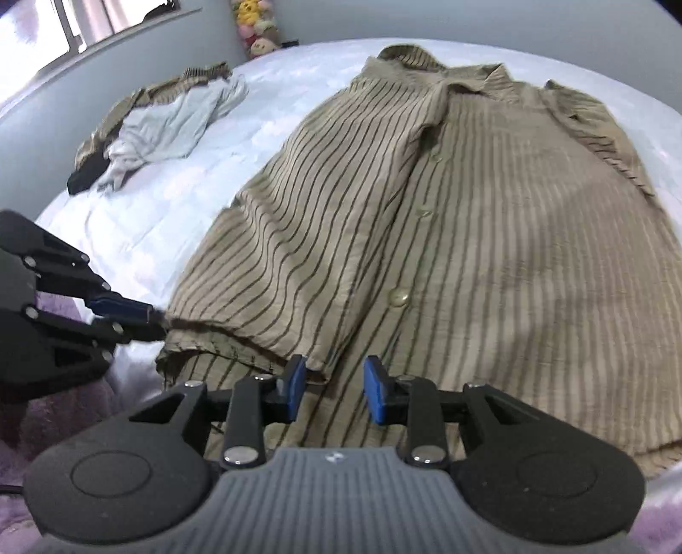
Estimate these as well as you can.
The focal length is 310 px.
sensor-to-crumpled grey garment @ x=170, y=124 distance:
17.9in
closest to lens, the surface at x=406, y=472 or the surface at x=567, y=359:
the surface at x=406, y=472
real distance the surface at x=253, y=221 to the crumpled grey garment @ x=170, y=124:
15.1in
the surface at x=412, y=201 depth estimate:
10.0in
